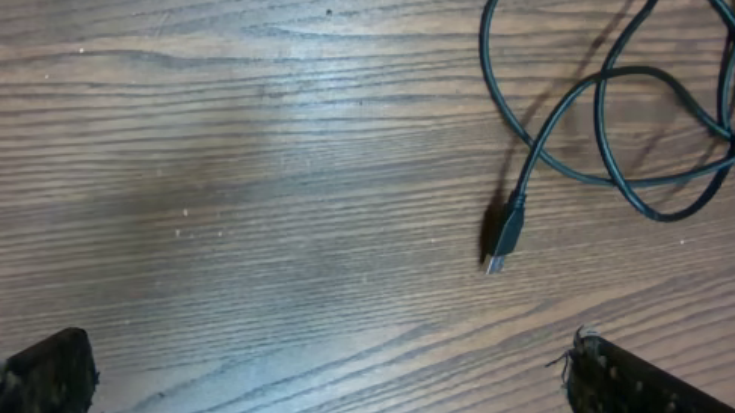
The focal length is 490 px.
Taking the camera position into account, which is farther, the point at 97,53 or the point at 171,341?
the point at 171,341

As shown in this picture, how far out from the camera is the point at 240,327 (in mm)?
252

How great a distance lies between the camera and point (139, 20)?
8.48 inches

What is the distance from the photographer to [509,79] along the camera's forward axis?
0.263 m

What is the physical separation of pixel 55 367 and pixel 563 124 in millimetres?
263

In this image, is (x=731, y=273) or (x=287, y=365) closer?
(x=287, y=365)

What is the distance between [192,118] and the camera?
0.228 meters

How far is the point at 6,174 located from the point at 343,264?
16.6cm

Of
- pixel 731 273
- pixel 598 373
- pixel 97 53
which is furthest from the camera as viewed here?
pixel 731 273

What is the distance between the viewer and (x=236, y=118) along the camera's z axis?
23.3 cm

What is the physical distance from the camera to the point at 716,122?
29.3 cm

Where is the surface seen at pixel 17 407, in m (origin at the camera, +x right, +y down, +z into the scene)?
(-0.053, 0.030, 0.071)

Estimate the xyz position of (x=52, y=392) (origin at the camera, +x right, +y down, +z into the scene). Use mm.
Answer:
(-53, 31, 80)

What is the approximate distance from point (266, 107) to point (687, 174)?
0.237 metres

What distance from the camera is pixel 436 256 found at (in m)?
0.271

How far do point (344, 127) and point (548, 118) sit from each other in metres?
0.104

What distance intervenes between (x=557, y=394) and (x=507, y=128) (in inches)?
6.42

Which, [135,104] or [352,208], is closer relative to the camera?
[135,104]

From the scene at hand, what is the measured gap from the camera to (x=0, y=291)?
0.726ft

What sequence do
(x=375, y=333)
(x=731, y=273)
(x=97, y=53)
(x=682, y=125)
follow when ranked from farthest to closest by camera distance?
(x=731, y=273), (x=682, y=125), (x=375, y=333), (x=97, y=53)

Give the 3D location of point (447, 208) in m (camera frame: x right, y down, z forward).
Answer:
(0.042, 0.001, 0.267)

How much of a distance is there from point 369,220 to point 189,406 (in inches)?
5.28

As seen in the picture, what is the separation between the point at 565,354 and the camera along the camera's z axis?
0.988 ft
